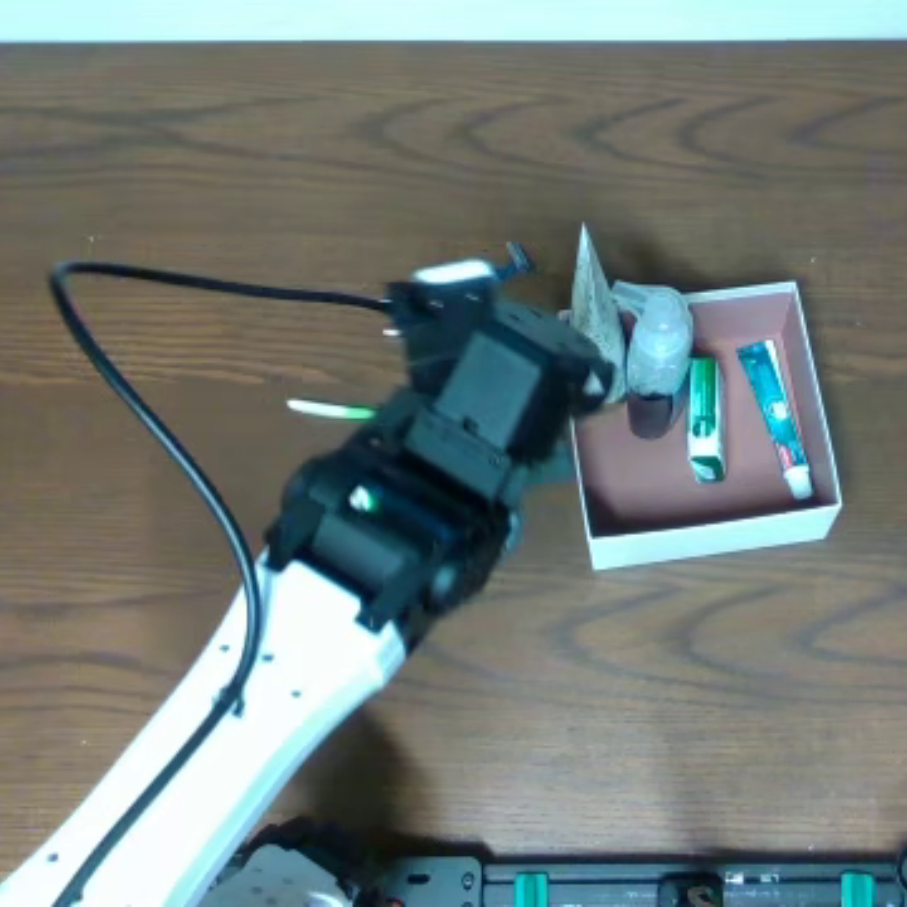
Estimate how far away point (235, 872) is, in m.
0.631
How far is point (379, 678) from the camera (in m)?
0.472
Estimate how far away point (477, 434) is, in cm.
51.0
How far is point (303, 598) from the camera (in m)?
0.457
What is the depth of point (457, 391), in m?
0.509
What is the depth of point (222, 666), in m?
0.445
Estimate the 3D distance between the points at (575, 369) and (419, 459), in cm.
8.2
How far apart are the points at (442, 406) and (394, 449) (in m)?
0.138
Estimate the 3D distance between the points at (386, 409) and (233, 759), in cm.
24.6
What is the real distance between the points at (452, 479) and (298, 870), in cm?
29.6
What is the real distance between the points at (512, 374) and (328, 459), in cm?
8.8
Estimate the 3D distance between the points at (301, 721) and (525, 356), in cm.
17.5
